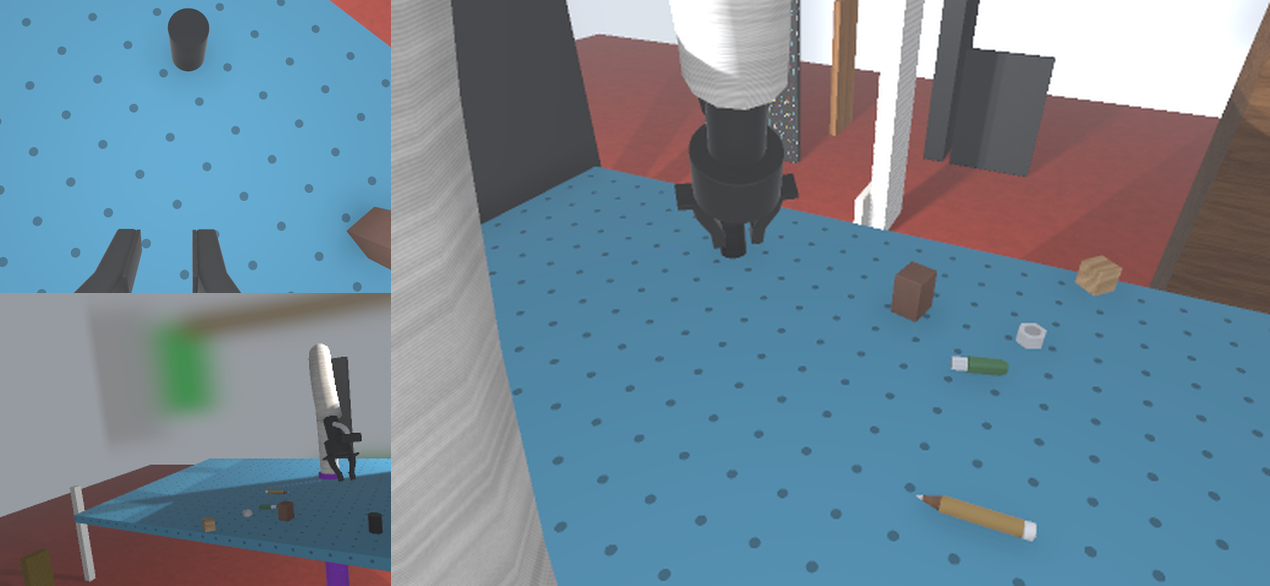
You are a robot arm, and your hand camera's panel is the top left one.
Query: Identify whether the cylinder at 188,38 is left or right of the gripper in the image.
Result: right
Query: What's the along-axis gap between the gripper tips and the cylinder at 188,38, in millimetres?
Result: 105
